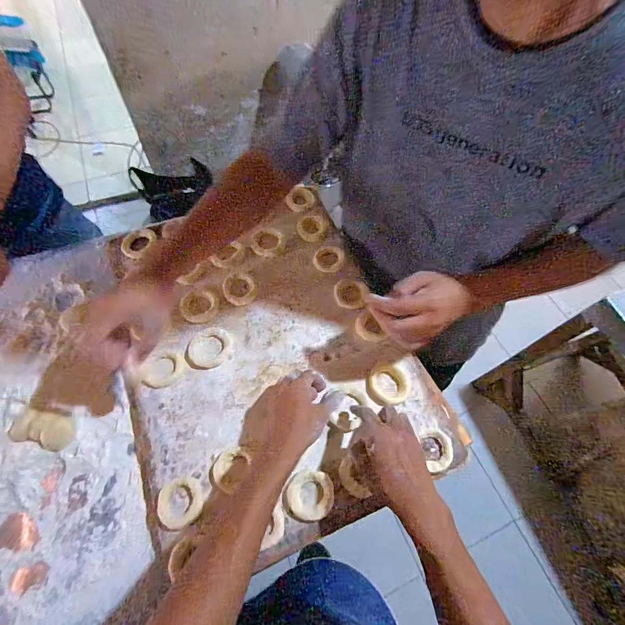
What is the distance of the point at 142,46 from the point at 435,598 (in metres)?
1.878

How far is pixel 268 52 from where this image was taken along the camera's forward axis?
148.9cm

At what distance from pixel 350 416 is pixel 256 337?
195 mm

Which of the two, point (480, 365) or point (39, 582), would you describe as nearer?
point (39, 582)

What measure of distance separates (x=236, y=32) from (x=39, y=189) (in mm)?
1198

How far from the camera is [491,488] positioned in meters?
1.327

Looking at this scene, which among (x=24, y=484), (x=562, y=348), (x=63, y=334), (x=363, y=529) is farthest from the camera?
(x=562, y=348)

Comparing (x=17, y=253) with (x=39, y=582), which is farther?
(x=17, y=253)

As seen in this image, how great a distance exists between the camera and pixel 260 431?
1.657 ft

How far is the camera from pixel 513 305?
1.202 m

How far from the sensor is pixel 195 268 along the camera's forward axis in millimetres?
630

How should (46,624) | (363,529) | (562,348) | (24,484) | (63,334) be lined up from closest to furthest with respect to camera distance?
(46,624) < (24,484) < (63,334) < (363,529) < (562,348)

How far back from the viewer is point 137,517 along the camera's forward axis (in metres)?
0.467

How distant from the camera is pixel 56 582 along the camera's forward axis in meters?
0.431

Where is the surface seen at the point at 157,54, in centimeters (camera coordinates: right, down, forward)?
(-62.6, -104.3, 142.1)

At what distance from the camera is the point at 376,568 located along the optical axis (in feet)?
2.337

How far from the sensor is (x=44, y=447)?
489 mm

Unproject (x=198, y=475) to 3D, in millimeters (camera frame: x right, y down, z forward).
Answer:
(-153, 219, 472)

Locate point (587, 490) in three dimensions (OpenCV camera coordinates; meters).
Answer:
(0.908, 0.587, 1.160)

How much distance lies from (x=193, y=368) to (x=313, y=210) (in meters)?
0.361

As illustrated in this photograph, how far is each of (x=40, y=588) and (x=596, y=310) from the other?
4.063ft

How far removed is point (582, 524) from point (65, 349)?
5.244ft

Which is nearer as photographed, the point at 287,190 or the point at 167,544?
the point at 167,544
